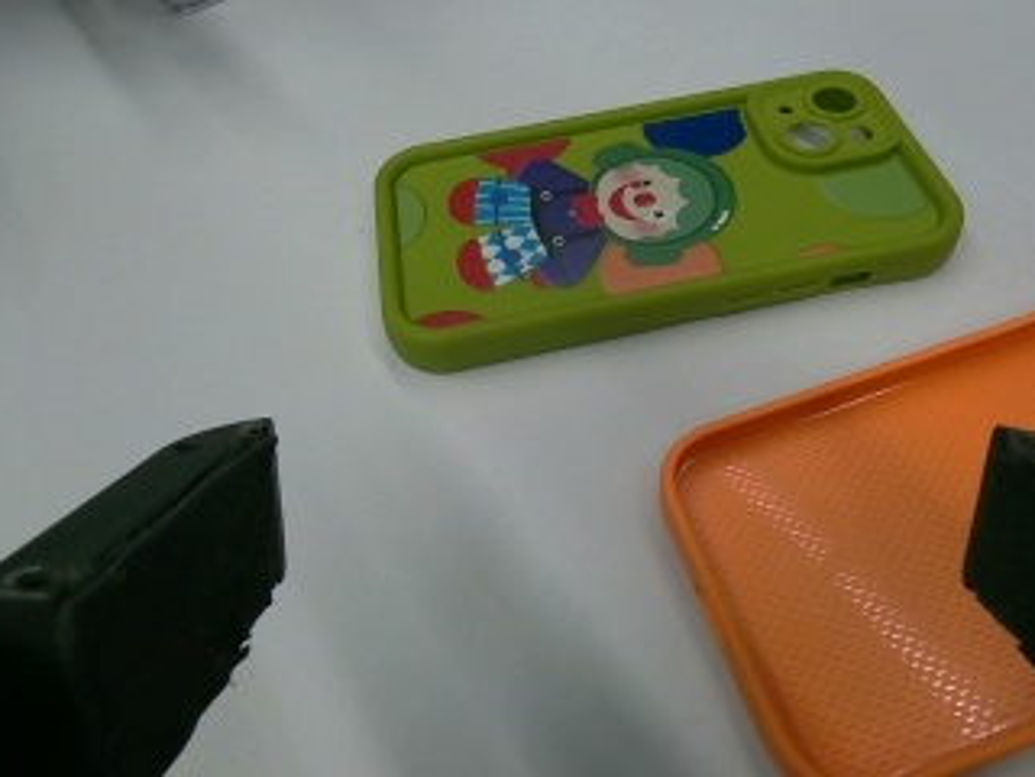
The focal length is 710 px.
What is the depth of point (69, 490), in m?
0.171
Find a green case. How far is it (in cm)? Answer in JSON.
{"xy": [580, 231], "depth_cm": 18.6}
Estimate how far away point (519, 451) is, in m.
0.165
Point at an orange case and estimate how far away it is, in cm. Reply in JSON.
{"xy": [823, 487], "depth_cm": 15.2}
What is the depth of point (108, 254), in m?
0.215
